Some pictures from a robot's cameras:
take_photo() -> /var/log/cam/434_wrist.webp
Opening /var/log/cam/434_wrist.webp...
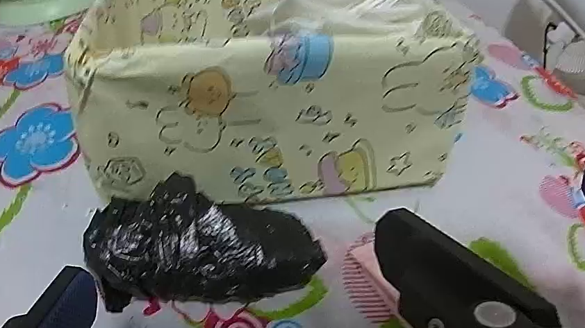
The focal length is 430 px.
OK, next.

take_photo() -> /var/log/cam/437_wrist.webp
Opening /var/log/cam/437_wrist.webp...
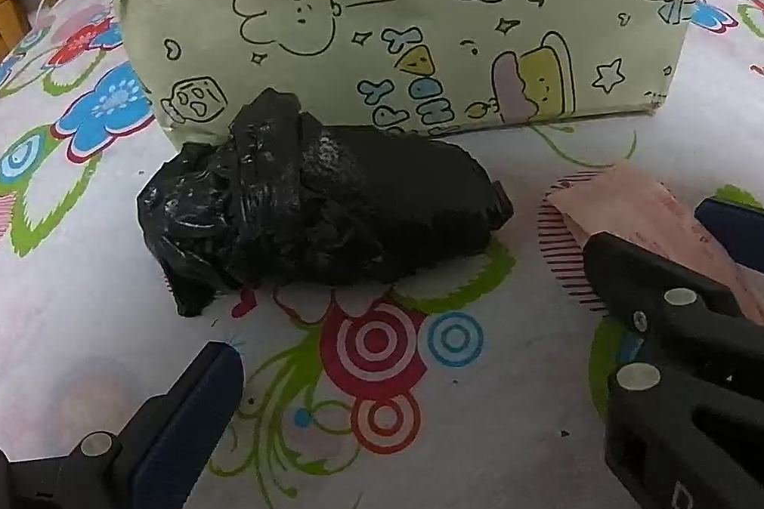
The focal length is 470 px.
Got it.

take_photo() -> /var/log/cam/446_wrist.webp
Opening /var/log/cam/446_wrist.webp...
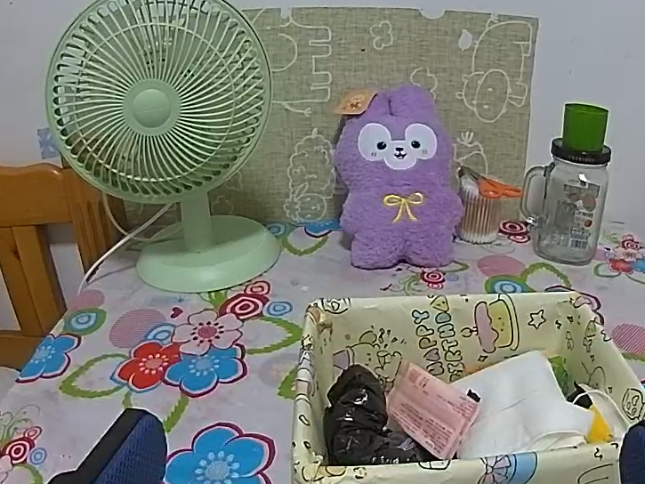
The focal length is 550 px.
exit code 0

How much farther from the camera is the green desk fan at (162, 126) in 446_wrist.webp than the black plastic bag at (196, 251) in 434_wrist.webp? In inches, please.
10.6
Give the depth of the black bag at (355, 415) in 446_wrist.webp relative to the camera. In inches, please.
11.8
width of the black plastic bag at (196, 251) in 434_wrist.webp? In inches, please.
1.9
